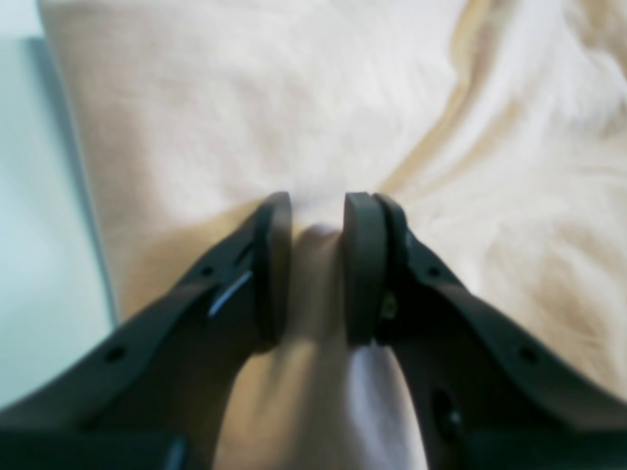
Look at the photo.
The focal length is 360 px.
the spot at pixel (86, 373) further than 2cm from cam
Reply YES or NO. YES
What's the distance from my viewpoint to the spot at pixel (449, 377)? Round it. about 7cm
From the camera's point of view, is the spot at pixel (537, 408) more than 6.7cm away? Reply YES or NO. NO
